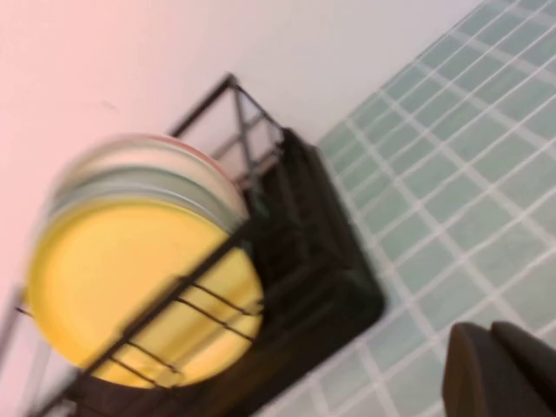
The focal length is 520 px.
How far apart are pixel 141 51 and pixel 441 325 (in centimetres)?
37.6

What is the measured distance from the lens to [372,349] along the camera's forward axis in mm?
371

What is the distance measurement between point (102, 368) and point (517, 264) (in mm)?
302

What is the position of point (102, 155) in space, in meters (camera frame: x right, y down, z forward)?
(-0.141, -0.050, 0.442)

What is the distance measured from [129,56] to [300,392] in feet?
1.158

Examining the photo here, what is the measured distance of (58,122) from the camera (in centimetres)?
54.2

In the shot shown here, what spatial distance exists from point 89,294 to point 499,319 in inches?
12.28

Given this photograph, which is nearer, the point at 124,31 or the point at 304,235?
the point at 304,235

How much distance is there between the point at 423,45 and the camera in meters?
0.566

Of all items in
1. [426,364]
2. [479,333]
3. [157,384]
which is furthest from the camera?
[157,384]

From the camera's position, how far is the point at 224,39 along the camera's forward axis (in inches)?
20.71

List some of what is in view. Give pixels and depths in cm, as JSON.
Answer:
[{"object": "green tiled table", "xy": [452, 174], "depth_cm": 42.2}, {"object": "rack", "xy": [321, 261], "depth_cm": 42.2}]

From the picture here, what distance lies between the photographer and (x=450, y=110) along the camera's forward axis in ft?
1.552

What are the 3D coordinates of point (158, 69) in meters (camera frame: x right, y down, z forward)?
(-0.113, -0.147, 0.530)

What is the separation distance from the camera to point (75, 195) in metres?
0.415

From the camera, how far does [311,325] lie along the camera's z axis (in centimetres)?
38.6

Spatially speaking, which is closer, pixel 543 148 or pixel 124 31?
pixel 543 148

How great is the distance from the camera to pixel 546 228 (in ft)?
1.096
